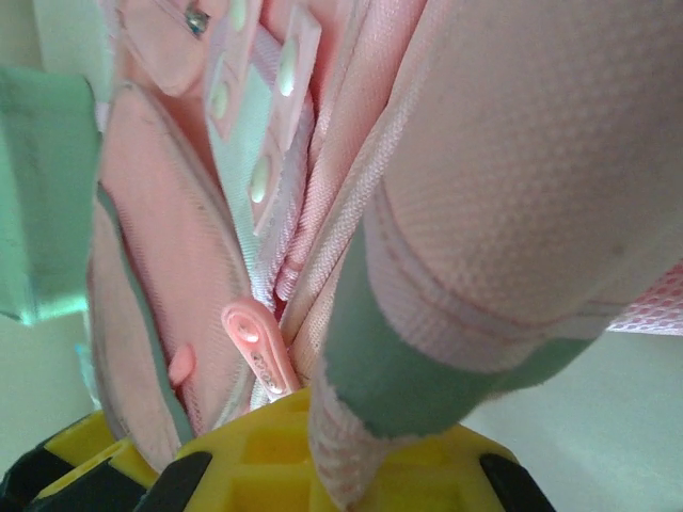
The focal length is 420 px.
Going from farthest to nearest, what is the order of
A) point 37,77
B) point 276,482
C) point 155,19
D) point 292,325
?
point 37,77 > point 155,19 > point 292,325 > point 276,482

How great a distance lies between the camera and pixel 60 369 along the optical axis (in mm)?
611

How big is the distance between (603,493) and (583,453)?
0.015m

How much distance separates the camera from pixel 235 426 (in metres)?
0.072

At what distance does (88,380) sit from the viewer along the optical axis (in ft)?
1.945

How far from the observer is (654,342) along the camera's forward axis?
0.140 meters

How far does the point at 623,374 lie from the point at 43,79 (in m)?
0.513

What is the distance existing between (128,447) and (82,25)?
0.425 metres

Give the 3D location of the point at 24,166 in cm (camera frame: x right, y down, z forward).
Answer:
(-29.5, -8.2, 38.8)

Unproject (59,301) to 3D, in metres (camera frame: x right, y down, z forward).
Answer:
(-0.277, 0.047, 0.412)

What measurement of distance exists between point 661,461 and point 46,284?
472mm

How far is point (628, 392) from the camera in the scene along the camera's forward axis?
14.7 cm

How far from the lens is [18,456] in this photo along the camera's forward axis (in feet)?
1.914

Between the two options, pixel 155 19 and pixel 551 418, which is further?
pixel 155 19

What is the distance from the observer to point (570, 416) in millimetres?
162

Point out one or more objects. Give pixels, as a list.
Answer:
- backpack [512,171]

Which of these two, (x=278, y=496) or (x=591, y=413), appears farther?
(x=591, y=413)

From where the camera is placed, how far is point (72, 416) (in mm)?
628
